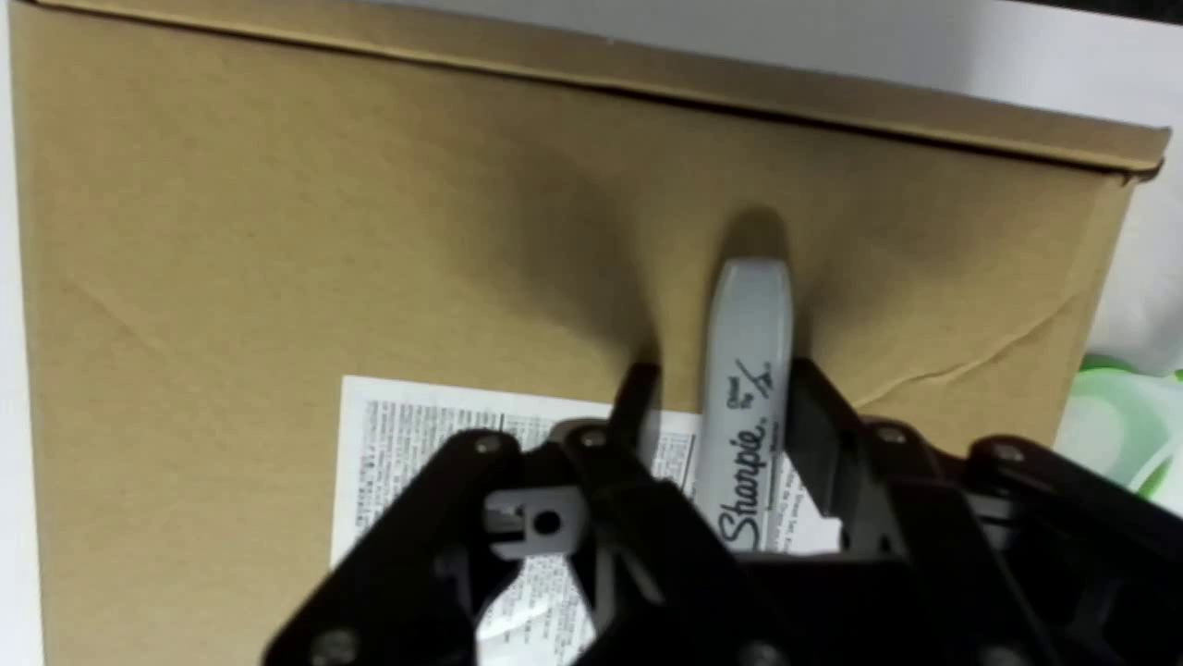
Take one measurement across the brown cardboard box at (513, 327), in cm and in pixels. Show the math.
Physical size ≈ 24.6 cm
Opposite edges: (29, 333), (1089, 320)
Apparent size = √((1089 - 29)² + (333 - 320)²) = 1060 px
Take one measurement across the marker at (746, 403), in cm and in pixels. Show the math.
Physical size ≈ 1.8 cm
Opposite edges: (702, 398), (785, 409)
Apparent size = √((785 - 702)² + (409 - 398)²) = 84 px
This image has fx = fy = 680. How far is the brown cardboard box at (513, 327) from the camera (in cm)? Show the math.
Depth = focal length × physical size / apparent size = 680 × 24.6 / 1060 = 15.8 cm
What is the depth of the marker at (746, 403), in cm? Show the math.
Depth = focal length × physical size / apparent size = 680 × 1.8 / 84 = 14.6 cm
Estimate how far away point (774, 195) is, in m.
0.153
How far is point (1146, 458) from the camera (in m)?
0.268
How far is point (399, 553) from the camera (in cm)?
9.3
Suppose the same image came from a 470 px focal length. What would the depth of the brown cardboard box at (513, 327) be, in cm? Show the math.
Depth = focal length × physical size / apparent size = 470 × 24.6 / 1060 = 10.9 cm
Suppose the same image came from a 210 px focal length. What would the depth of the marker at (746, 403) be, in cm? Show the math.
Depth = focal length × physical size / apparent size = 210 × 1.8 / 84 = 4.5 cm
